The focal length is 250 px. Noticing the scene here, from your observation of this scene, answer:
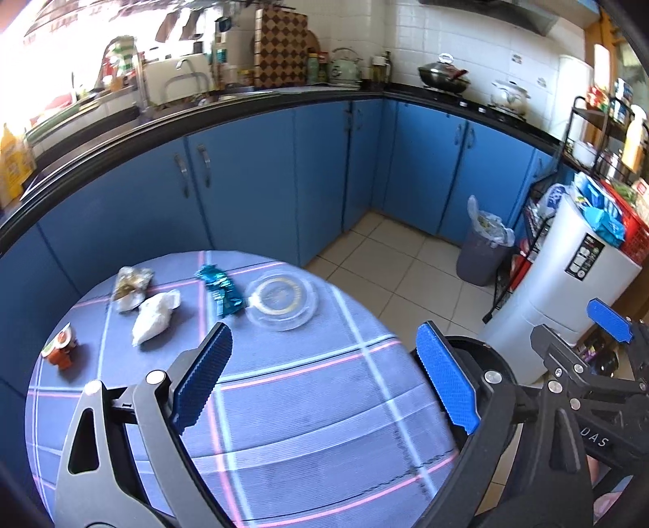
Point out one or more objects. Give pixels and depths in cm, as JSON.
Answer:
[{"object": "round plaid-clothed table", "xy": [308, 406], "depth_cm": 21.0}, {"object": "crinkled teal foil wrapper", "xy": [221, 289], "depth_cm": 28.5}]

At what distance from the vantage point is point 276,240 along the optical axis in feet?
2.960

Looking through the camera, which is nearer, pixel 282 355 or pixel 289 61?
pixel 282 355

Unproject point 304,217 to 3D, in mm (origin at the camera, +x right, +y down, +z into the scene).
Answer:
(-78, -175, 994)

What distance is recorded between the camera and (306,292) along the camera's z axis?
315 millimetres

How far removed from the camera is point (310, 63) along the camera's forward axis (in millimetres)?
1176

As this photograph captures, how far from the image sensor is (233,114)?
0.519m

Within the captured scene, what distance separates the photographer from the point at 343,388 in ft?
0.739

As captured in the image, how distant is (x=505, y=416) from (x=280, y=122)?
30.81 inches

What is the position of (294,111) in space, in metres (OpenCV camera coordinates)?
(-0.092, -0.465, 0.679)

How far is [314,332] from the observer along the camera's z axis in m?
0.274

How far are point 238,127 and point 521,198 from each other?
1288 mm

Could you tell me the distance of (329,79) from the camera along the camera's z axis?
1.235 m

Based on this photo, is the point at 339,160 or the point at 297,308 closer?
the point at 297,308

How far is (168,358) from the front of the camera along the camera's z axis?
231 millimetres

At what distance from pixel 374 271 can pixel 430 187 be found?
0.575 m

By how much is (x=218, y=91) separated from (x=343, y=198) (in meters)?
0.788

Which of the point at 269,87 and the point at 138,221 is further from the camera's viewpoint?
the point at 269,87
